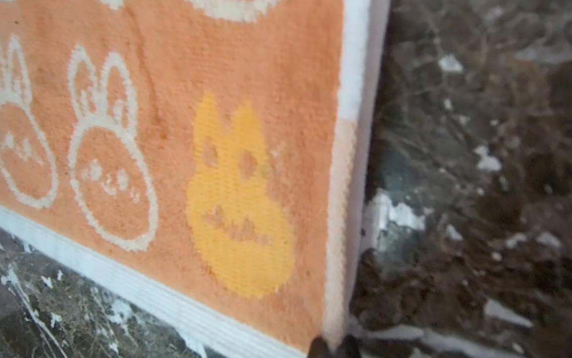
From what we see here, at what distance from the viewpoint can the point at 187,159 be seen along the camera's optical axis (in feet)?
0.372

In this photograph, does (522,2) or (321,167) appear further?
(321,167)

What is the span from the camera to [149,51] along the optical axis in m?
0.109

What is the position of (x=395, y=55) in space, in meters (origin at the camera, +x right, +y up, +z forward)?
(0.025, 0.026, 0.072)

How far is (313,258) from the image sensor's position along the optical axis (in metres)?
0.096

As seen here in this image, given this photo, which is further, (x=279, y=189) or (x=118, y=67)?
(x=118, y=67)

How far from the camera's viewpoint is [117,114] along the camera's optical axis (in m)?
0.127

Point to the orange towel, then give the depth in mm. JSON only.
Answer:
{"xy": [113, 71], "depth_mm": 122}

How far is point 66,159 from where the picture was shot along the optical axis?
0.157 metres

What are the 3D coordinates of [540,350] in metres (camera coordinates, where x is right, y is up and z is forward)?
(0.059, -0.037, 0.072)

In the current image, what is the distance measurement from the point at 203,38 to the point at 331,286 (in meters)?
0.074

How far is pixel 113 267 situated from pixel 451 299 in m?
0.146

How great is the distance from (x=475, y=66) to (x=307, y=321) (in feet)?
0.266

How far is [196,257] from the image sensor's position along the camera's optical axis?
127 mm

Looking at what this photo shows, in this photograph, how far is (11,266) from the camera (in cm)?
24.9

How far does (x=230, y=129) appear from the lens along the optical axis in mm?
100

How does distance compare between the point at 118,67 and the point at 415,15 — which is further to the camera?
the point at 118,67

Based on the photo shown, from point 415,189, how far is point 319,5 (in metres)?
0.046
